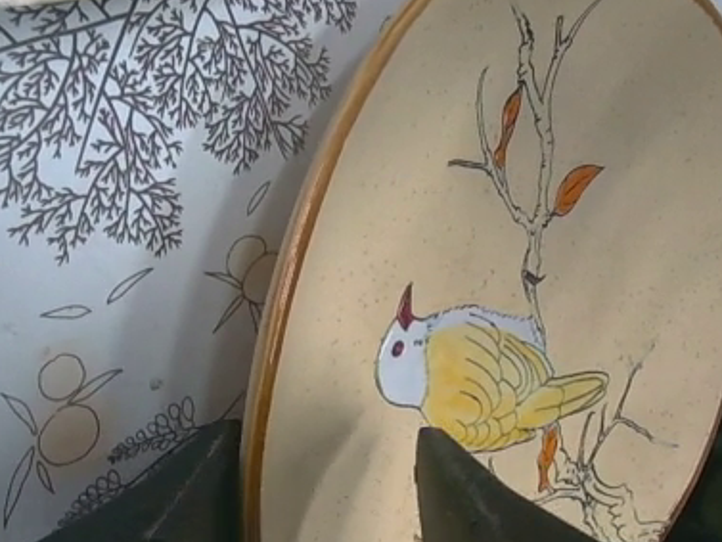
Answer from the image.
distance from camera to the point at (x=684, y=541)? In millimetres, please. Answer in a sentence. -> Along the camera's viewing axis, the point at (x=684, y=541) is 263 mm out.
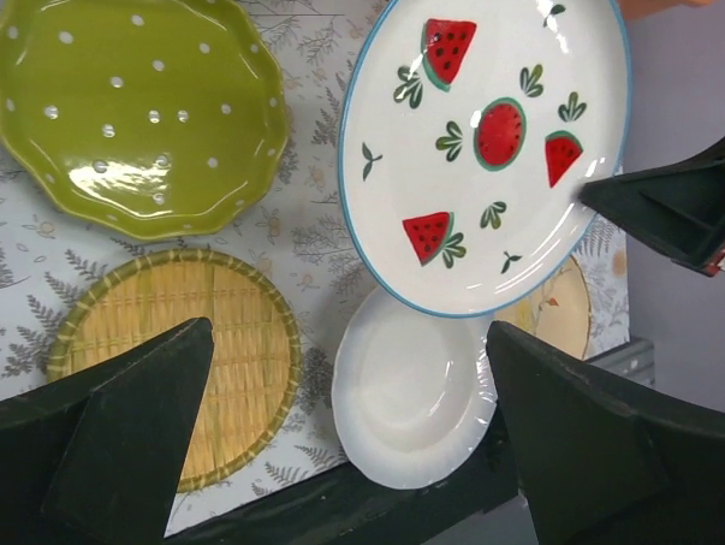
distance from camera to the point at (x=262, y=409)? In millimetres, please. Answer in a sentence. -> Along the camera's viewing axis, the point at (x=262, y=409) is 378 mm out.
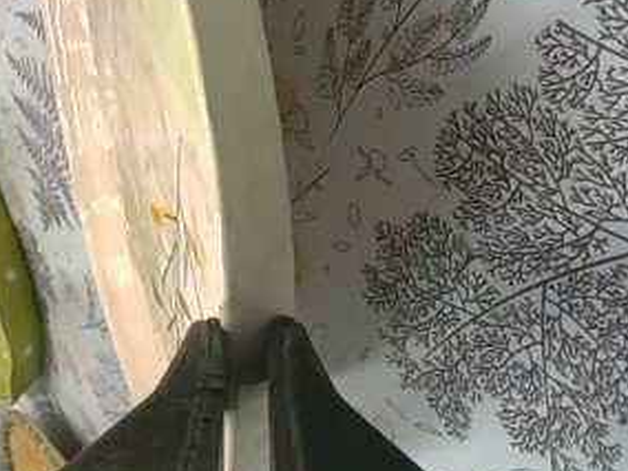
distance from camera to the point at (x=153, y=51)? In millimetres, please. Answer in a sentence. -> Along the camera's viewing axis, the point at (x=153, y=51) is 232 mm out.
